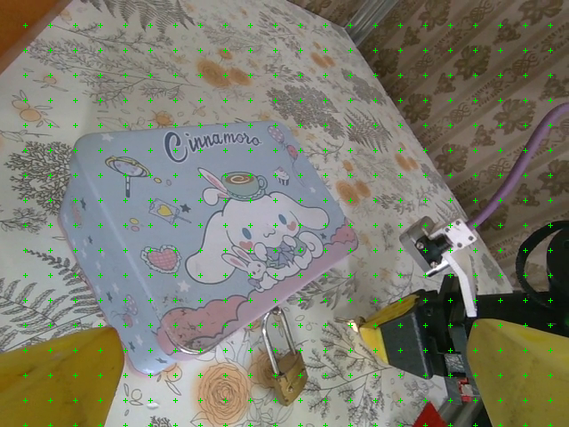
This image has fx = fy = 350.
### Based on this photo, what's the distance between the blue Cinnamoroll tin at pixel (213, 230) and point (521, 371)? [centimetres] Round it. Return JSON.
{"result_cm": 16}

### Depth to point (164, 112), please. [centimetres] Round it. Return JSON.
{"result_cm": 33}

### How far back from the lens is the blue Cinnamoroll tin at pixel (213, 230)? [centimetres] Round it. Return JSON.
{"result_cm": 20}

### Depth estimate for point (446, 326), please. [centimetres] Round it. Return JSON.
{"result_cm": 27}

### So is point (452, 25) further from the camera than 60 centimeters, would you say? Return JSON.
{"result": true}

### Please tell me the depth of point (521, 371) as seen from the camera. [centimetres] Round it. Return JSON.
{"result_cm": 7}

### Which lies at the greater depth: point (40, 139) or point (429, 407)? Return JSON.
{"result": "point (429, 407)"}

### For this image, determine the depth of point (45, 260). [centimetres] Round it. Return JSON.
{"result_cm": 21}

